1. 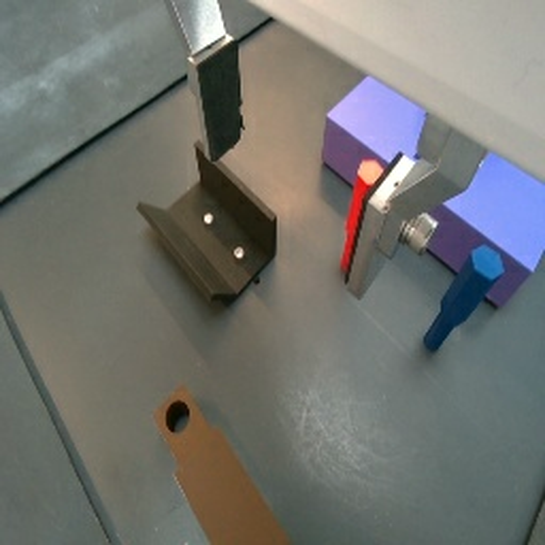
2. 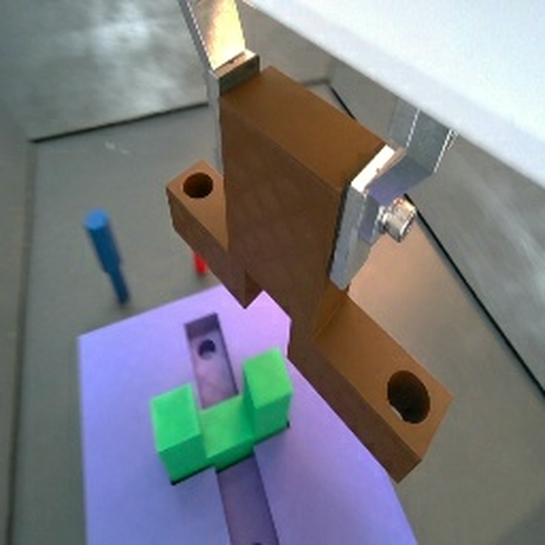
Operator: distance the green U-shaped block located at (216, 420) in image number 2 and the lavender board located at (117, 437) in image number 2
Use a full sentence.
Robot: The estimated distance from the lavender board located at (117, 437) in image number 2 to the green U-shaped block located at (216, 420) in image number 2 is 8.3 cm.
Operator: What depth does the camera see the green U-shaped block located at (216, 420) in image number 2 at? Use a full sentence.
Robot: From the lens, the green U-shaped block located at (216, 420) in image number 2 is about 27.8 cm away.
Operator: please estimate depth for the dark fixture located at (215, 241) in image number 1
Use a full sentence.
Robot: Relative to the camera, the dark fixture located at (215, 241) in image number 1 sits at a depth of 36.0 cm.
